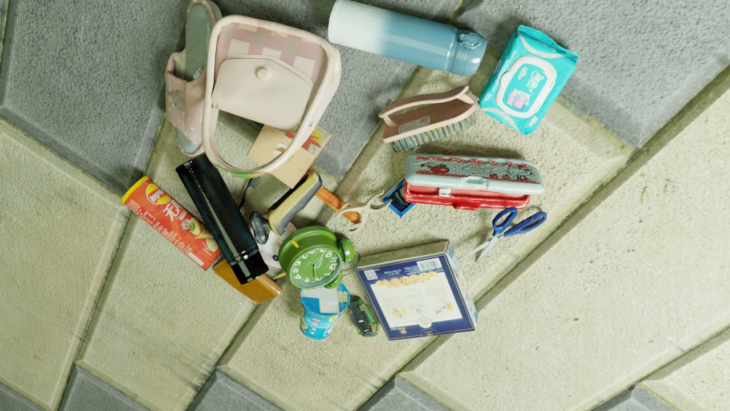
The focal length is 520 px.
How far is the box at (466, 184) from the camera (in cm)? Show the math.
Opposite edges: (403, 179), (544, 187)
True span across the view: about 21.6 cm
Span in the image = sqrt((544 - 403)^2 + (187 - 179)^2) = 141 px
Distance = focal length * true span / span in the image = 520 * 21.6 / 141 = 79.7 cm
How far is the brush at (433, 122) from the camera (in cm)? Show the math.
Opposite edges: (382, 137), (477, 103)
True span across the view: about 15.1 cm
Span in the image = sqrt((477 - 382)^2 + (137 - 103)^2) = 101 px
Distance = focal length * true span / span in the image = 520 * 15.1 / 101 = 77.7 cm
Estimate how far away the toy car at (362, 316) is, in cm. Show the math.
Opposite edges: (351, 295), (374, 336)
True span across the view: about 9.4 cm
Span in the image = sqrt((374 - 351)^2 + (336 - 295)^2) = 47 px
Distance = focal length * true span / span in the image = 520 * 9.4 / 47 = 104.0 cm
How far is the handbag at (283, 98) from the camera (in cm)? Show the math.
Opposite edges: (250, 17), (250, 178)
True span across the view: about 23.8 cm
Span in the image = 178 - 17 = 161 px
Distance = focal length * true span / span in the image = 520 * 23.8 / 161 = 76.9 cm
